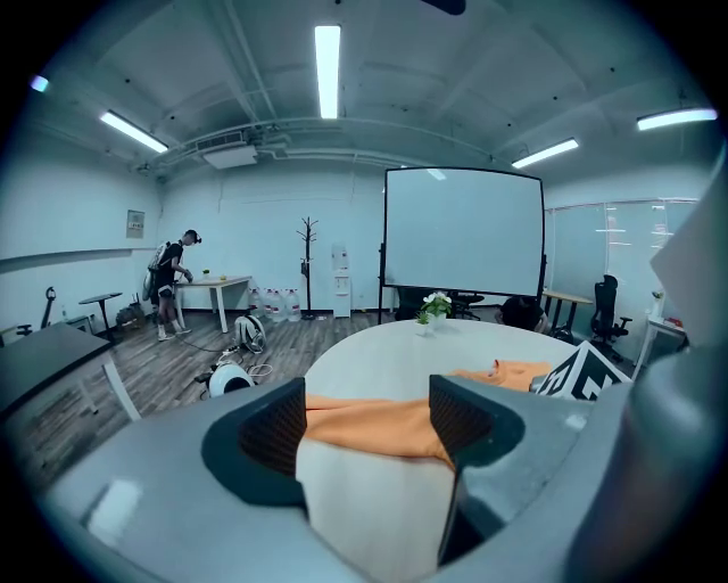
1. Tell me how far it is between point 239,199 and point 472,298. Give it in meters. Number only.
4.68
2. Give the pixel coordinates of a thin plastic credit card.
Not visible.
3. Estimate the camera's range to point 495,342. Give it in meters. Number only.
0.54
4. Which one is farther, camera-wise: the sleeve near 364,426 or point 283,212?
point 283,212
